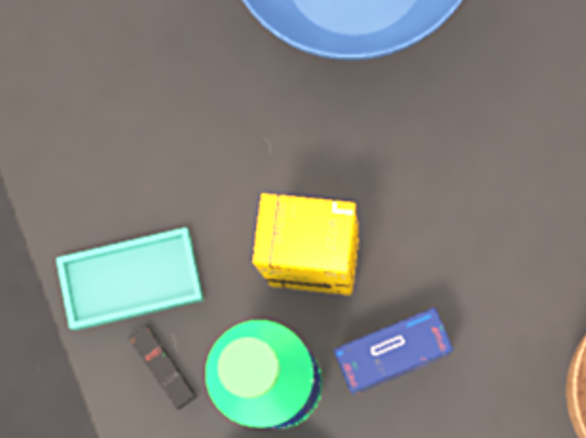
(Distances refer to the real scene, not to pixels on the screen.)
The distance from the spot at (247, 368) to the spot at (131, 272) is 7.7 inches.
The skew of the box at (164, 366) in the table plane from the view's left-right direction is 55°.
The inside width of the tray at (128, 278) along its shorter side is 1.6 inches.
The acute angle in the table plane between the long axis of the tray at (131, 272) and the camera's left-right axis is 13°.
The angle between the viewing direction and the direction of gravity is 13°.
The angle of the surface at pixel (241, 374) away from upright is 90°.
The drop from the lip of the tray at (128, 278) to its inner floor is 0.4 inches.
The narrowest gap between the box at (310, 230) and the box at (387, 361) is 1.3 inches.
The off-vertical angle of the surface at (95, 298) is 90°.
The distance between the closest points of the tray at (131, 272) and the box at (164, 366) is 0.3 inches.
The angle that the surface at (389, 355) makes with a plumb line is 90°.
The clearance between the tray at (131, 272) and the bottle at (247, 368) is 1.8 inches.
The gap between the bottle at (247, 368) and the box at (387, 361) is 0.5 inches.
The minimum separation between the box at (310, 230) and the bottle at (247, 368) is 1.3 inches.
